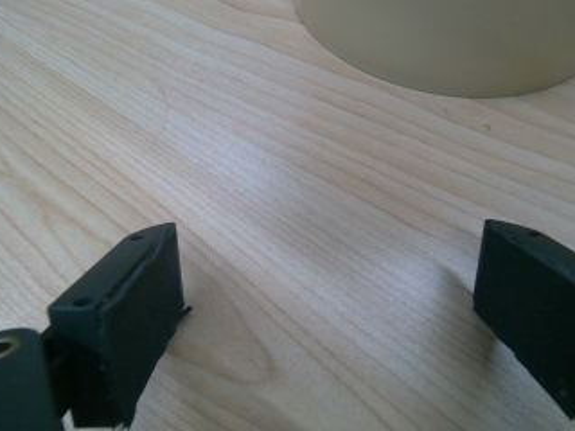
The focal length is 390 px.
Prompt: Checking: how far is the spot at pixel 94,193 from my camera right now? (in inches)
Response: about 4.7in

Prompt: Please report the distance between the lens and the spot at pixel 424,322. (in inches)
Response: about 3.9in

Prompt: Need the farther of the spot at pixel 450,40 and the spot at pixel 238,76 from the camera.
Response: the spot at pixel 238,76

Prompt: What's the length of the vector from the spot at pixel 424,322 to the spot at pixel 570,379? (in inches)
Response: about 1.5in

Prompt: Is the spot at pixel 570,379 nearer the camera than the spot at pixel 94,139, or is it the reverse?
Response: the spot at pixel 570,379

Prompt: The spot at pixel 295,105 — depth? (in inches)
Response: about 5.4in

